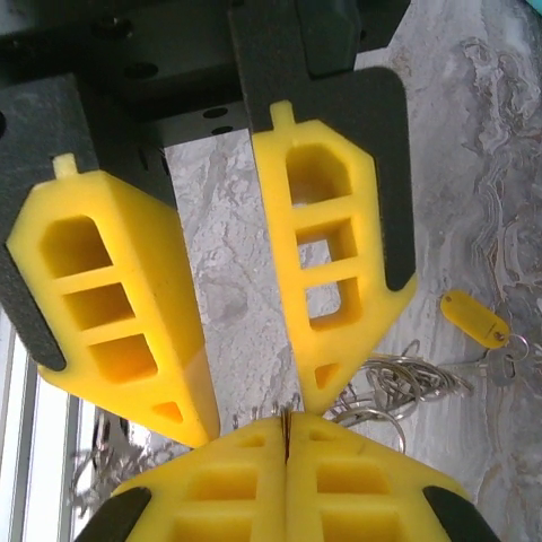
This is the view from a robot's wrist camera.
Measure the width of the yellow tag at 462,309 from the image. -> 2.1 cm
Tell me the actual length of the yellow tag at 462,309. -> 4.8 cm
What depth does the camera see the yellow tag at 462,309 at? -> 29.3 cm
